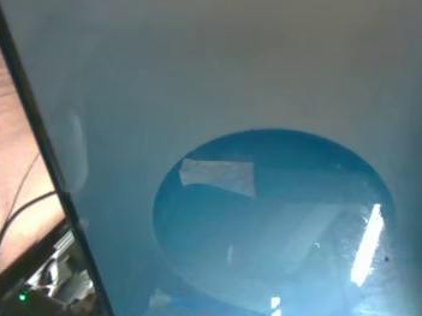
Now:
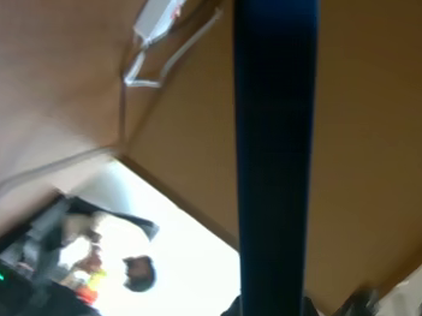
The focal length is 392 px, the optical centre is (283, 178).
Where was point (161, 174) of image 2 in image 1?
hidden
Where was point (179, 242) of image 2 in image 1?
hidden
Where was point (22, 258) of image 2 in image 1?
[48, 281]
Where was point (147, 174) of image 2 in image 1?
hidden
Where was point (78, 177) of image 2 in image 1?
hidden
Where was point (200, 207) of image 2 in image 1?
hidden
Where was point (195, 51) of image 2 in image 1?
hidden
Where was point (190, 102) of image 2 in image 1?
hidden
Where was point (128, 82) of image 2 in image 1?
hidden
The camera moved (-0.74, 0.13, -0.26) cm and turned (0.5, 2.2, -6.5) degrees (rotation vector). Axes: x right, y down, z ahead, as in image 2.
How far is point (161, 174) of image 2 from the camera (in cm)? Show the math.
Same point in image 1: hidden, so can't triangulate
Estimated depth ~ 104.4 cm
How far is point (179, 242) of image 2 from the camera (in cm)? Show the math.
Same point in image 1: hidden, so can't triangulate
Estimated depth ~ 268.2 cm
